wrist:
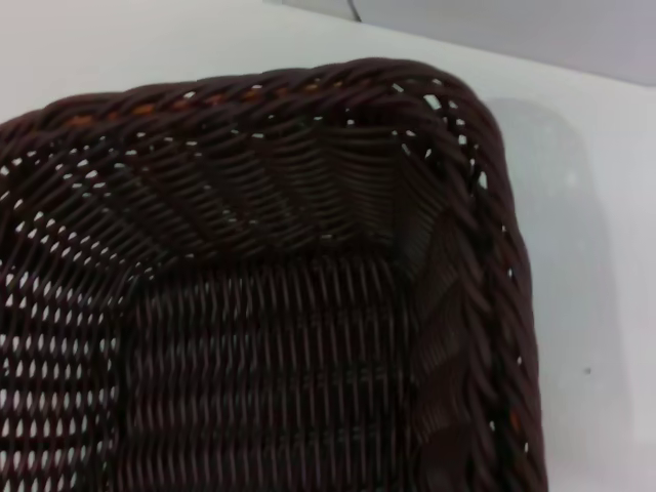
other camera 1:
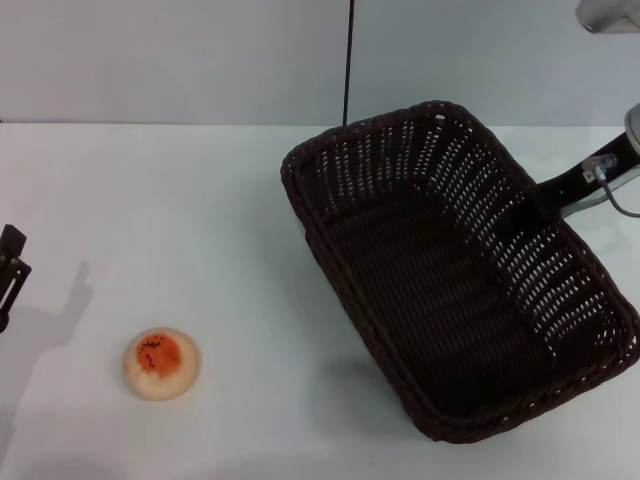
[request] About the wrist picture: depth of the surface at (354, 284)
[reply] About 27.2 cm from the camera.
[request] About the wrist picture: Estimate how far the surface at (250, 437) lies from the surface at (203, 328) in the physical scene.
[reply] 5.4 cm
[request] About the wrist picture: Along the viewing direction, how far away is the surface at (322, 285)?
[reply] Estimated at 27.6 cm.
